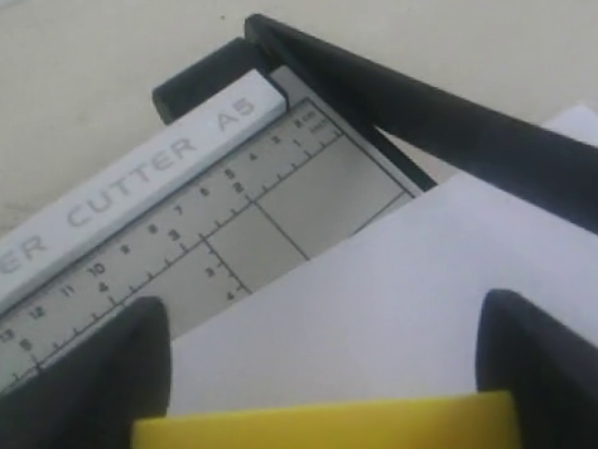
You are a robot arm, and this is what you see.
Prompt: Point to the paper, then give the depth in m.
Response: [429, 264], 0.193 m

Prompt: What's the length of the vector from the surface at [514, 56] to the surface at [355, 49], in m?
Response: 0.070 m

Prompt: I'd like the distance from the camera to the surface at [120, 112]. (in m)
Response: 0.265 m

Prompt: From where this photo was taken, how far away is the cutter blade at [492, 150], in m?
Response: 0.165 m

